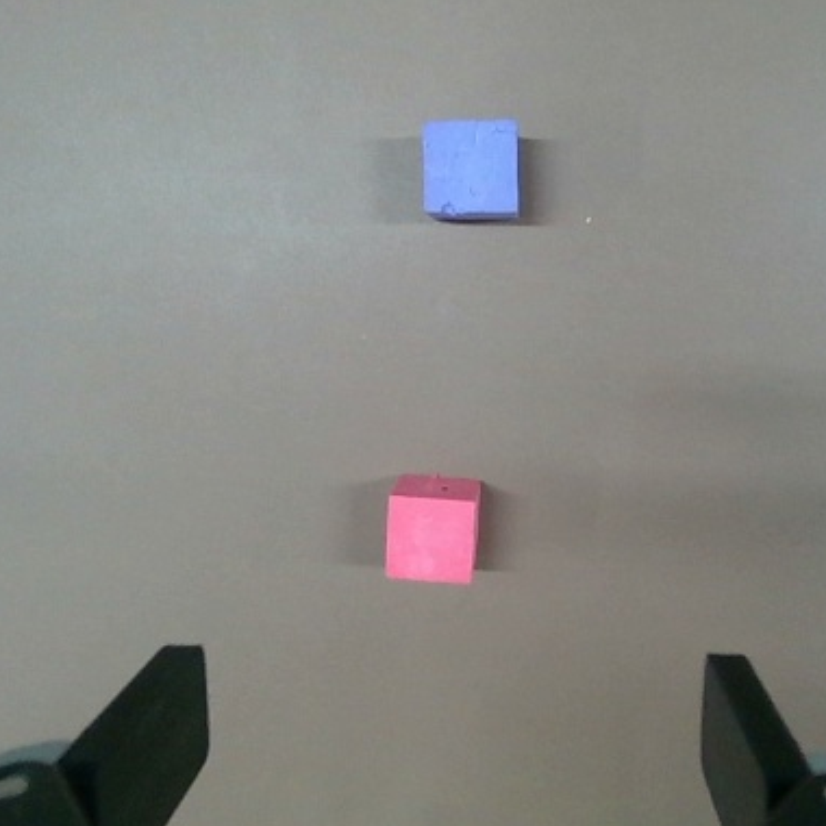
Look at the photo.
- How wide must the gripper open to fit around the red-pink cube at <433, 531>? [centimeters] A rough figure will do. Just the number.
= 6
- How wide do my fingers need to spread to hold the purple-blue cube at <470, 172>? [centimeters] A rough figure will do. Just the number.
= 6
